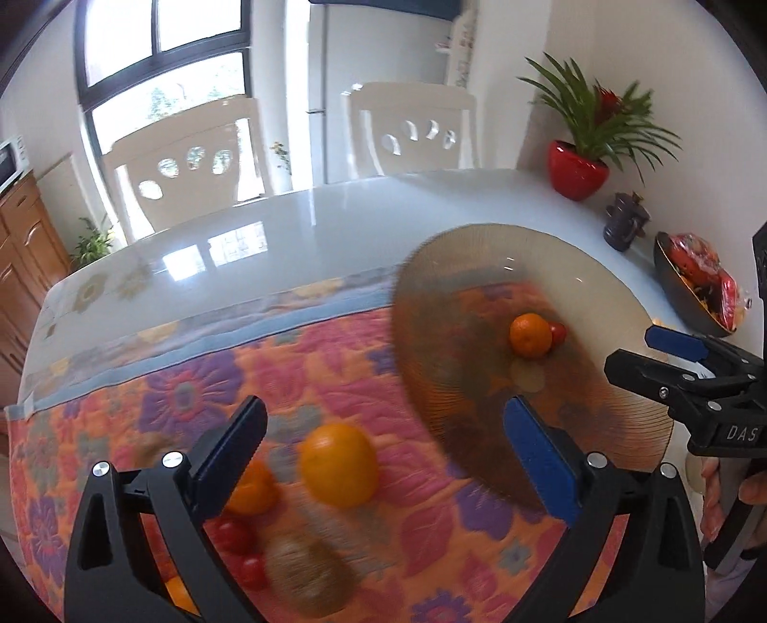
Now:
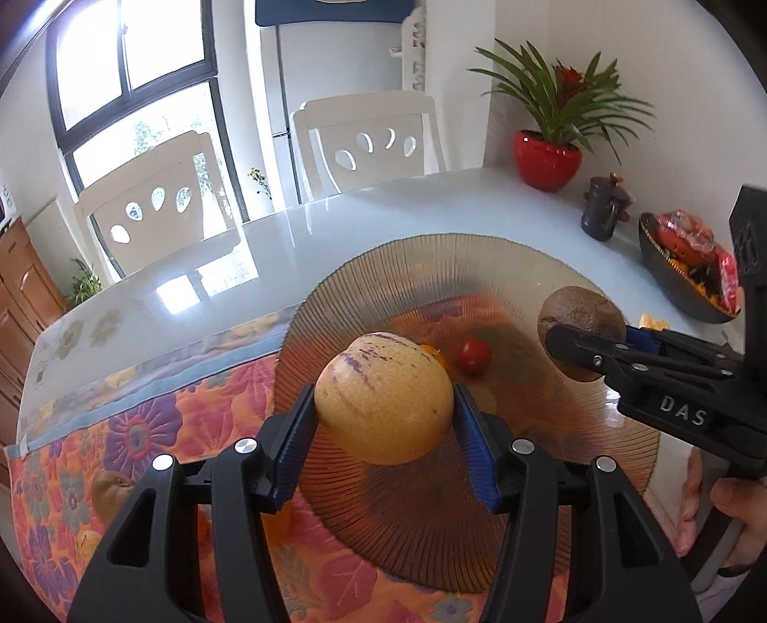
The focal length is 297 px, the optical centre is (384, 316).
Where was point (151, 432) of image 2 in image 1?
[204, 390]
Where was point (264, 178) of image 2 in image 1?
[286, 153]
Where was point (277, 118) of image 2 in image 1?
[314, 95]
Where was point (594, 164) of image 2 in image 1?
[620, 181]
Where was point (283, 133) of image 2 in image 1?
[318, 110]
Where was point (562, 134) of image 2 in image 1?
[594, 150]
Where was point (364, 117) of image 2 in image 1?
[411, 106]
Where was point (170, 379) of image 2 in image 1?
[226, 336]
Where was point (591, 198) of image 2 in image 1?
[615, 211]
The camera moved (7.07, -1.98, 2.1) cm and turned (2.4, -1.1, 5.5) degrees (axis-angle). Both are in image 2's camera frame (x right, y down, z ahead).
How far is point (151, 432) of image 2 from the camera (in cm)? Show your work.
In image 1: (204, 390)
Lens distortion: too large to triangulate
Depth ≈ 19.5 cm
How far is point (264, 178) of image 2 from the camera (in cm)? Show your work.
In image 1: (286, 153)
Lens distortion: too large to triangulate
Depth ≈ 140.8 cm
